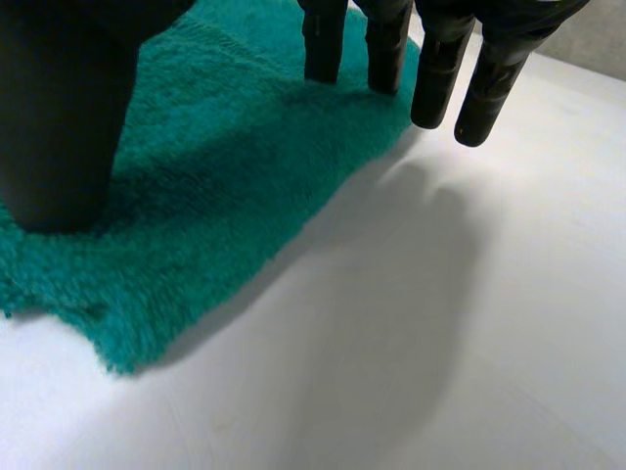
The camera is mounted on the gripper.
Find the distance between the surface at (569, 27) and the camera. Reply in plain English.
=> The surface at (569, 27) has a depth from the camera of 19.3 in.
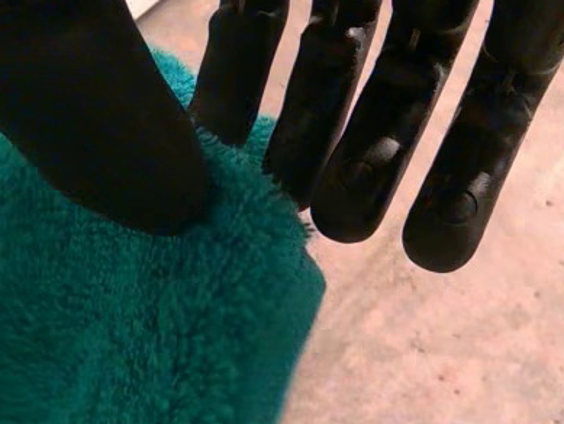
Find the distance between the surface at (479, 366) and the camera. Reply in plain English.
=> The surface at (479, 366) has a depth from the camera of 24.7 in.
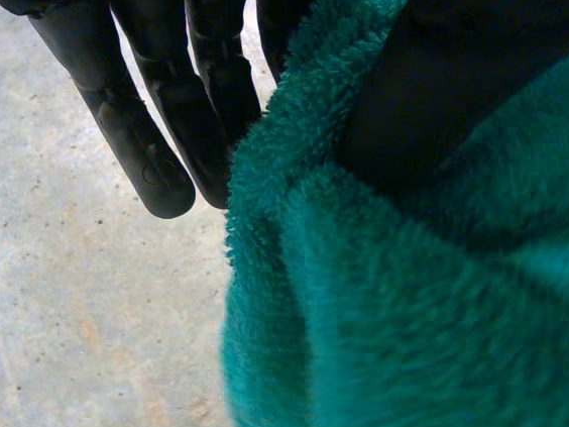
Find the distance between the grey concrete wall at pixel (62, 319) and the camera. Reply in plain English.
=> The grey concrete wall at pixel (62, 319) has a depth from the camera of 22.5 in.
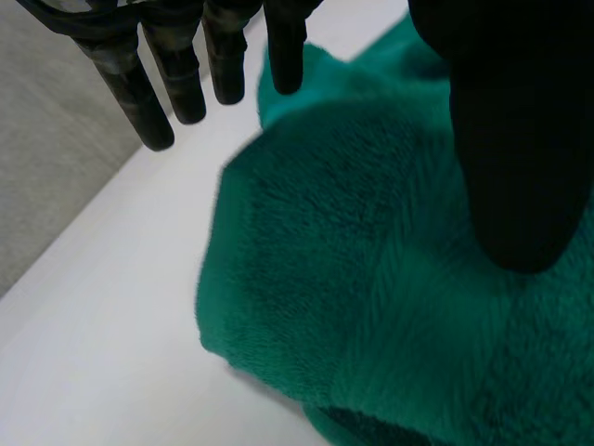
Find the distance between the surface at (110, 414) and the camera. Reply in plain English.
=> The surface at (110, 414) has a depth from the camera of 11.8 in.
